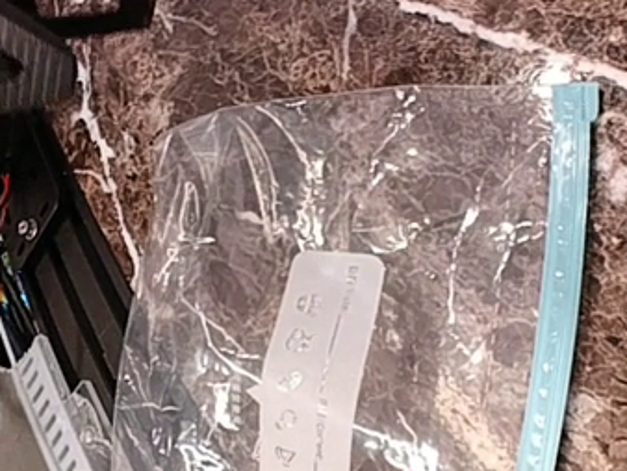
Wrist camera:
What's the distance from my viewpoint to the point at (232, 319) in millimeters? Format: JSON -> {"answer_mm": 276}
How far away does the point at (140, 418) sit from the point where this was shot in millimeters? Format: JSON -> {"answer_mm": 298}
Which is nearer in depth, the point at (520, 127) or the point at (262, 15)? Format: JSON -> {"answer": "point at (520, 127)"}
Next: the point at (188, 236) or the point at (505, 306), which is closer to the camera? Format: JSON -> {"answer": "point at (505, 306)"}
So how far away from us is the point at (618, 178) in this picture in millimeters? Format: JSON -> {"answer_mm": 190}
